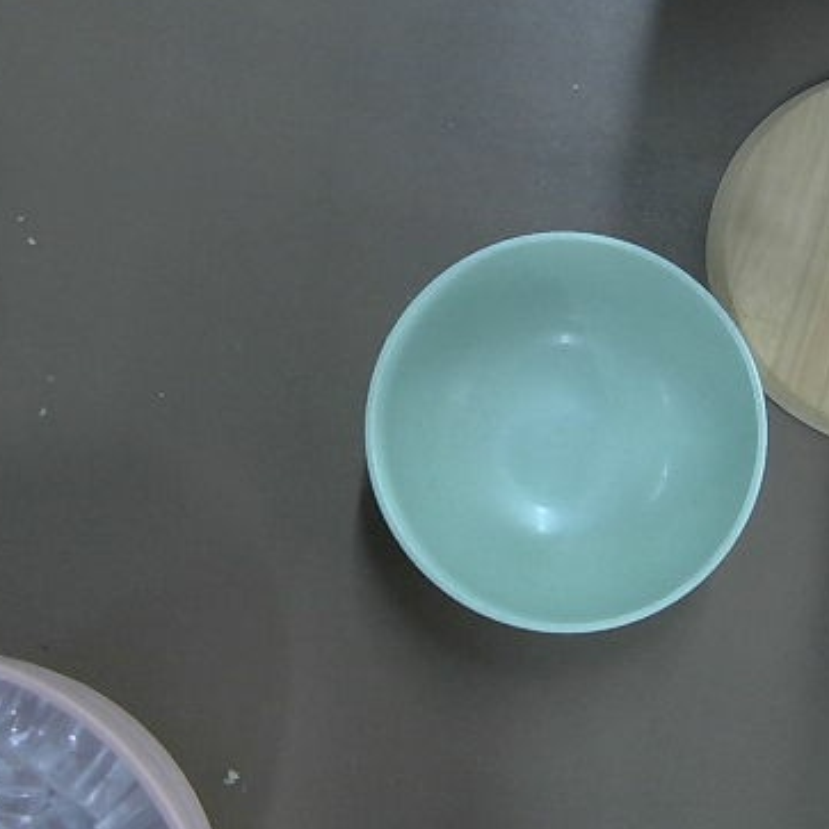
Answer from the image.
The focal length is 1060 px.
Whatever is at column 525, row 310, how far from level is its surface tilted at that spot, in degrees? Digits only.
54

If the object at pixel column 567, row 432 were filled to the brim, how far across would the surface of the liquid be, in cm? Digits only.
12.6

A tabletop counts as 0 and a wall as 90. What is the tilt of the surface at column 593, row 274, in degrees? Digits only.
57

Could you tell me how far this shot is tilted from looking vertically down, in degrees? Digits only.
7

